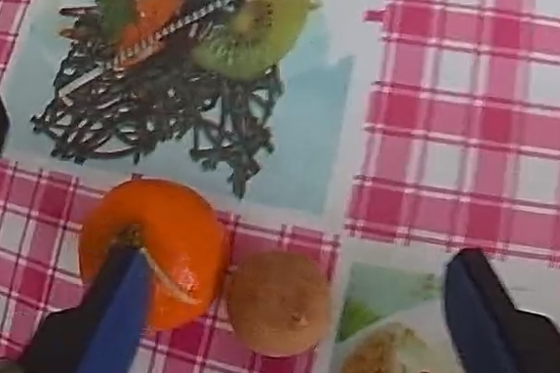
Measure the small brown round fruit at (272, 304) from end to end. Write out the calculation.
Physical size ≈ 2.4 cm
Edges: (226, 304), (329, 304)
Apparent size = 329 - 226 = 103 px
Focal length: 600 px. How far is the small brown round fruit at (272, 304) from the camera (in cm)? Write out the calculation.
Depth = focal length * physical size / apparent size = 600 * 2.4 / 103 = 14.0 cm
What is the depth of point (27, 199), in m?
0.17
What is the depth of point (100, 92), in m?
0.18
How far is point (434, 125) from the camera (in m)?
0.16
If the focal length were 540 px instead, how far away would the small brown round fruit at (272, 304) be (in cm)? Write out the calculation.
Depth = focal length * physical size / apparent size = 540 * 2.4 / 103 = 12.6 cm
